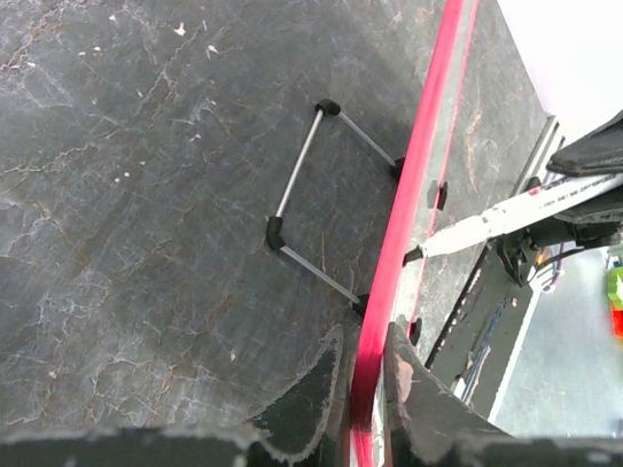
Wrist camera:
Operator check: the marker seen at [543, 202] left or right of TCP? right
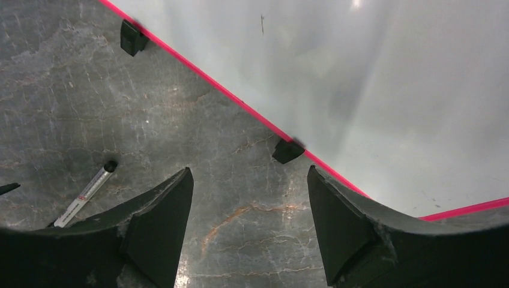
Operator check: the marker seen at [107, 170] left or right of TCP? left
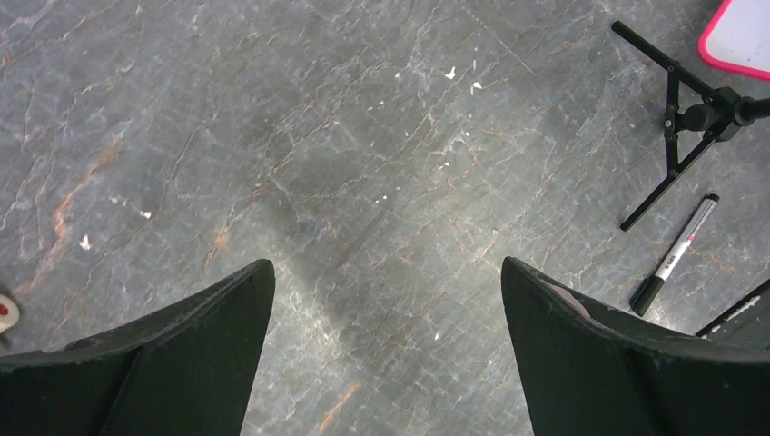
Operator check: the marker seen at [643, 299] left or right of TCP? right
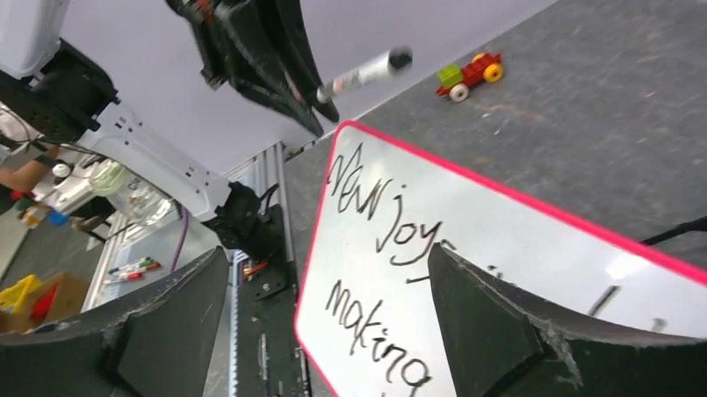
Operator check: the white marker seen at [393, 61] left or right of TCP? right
